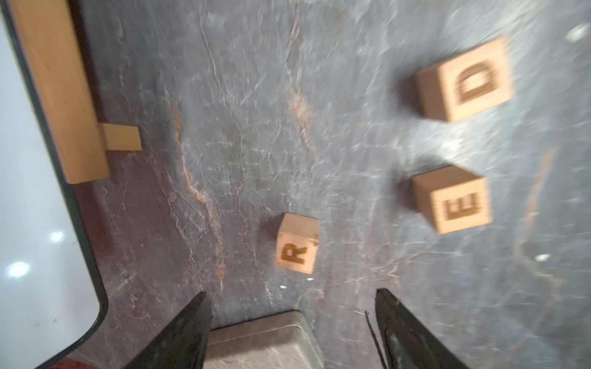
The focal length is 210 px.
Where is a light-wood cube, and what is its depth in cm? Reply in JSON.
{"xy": [464, 85], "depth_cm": 11.0}
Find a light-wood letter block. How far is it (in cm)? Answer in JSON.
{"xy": [298, 236], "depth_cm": 15.2}
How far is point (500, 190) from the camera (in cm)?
15.1
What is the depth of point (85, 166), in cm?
12.8
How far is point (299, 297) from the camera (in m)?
0.21
